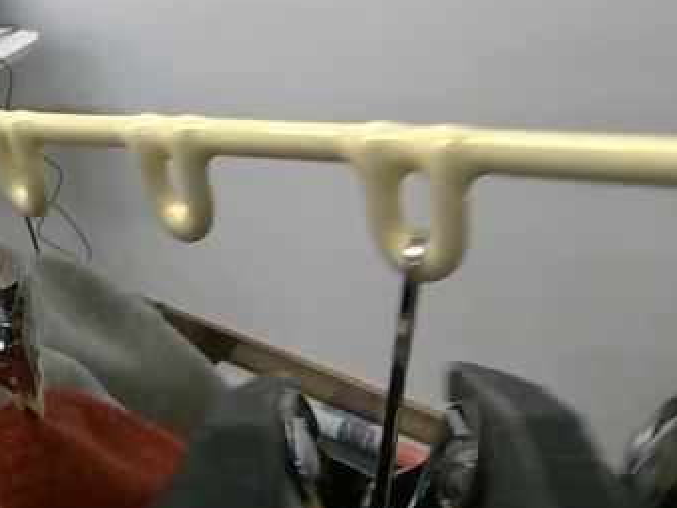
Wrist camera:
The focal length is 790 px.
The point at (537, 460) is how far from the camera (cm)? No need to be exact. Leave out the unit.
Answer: 8
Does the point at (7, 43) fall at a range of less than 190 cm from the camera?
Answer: yes
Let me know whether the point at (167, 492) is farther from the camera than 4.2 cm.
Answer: yes
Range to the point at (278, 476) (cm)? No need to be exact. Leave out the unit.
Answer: 8
